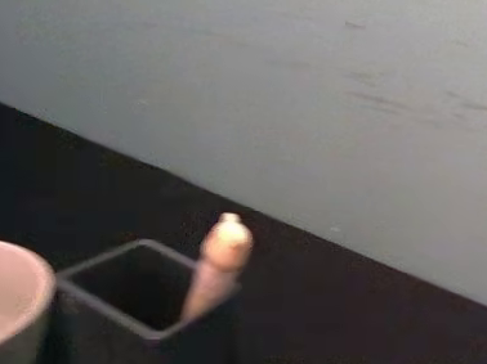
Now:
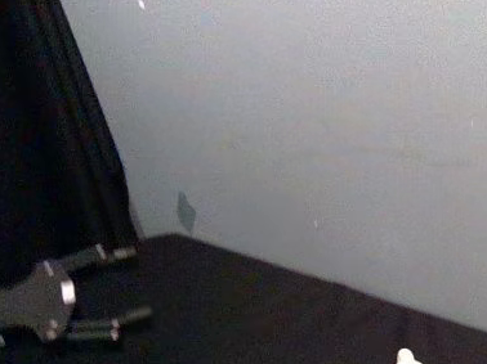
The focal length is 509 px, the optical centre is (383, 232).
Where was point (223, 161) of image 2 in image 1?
[33, 10]
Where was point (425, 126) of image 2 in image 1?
[272, 22]
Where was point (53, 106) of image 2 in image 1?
out of view
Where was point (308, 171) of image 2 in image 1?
[140, 43]
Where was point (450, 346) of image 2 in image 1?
[263, 235]
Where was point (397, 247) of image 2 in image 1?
[225, 138]
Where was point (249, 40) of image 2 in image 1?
out of view
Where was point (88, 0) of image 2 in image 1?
out of view
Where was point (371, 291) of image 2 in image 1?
[192, 180]
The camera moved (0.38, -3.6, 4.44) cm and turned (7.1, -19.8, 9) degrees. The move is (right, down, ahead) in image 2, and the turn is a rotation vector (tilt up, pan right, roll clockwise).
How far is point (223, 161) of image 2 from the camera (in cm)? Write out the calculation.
Match in image 1: (33, 10)
Lens distortion: too large to triangulate
Estimated depth ≈ 72.8 cm
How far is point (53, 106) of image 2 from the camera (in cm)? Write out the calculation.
Match in image 1: out of view, so can't triangulate
Estimated depth ≈ 88.2 cm
